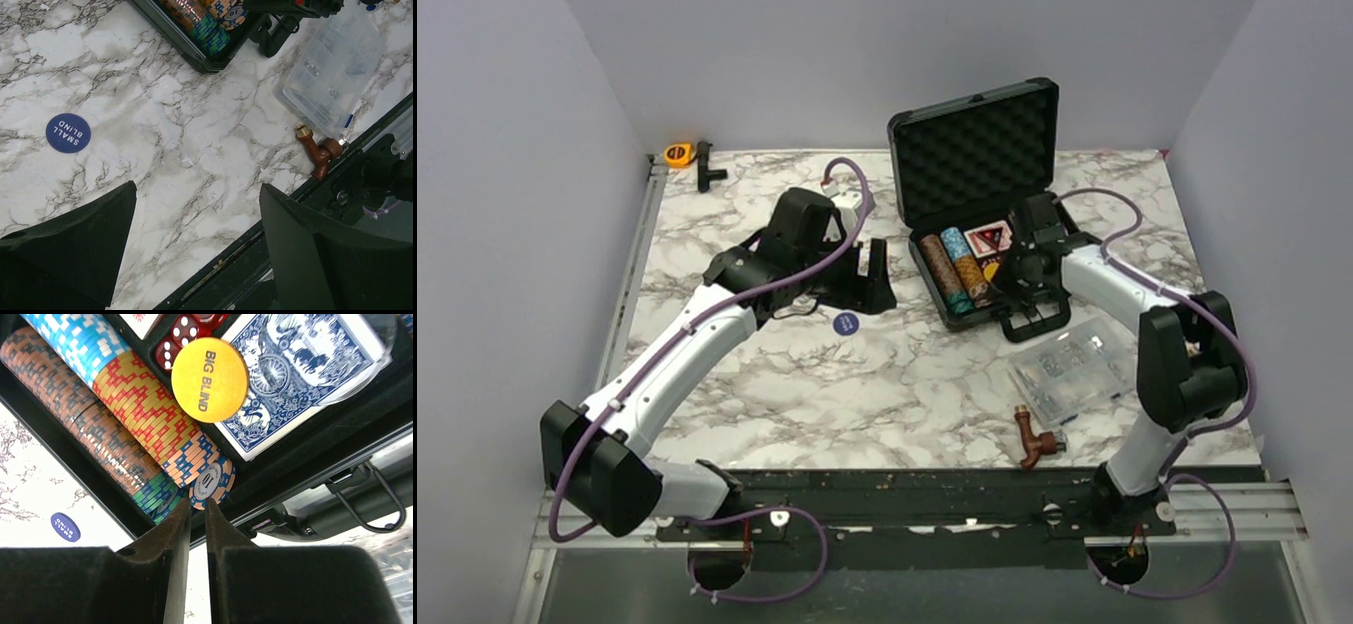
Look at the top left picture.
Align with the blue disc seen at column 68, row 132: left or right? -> left
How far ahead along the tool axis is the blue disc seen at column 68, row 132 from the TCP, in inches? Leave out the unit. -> 5.3
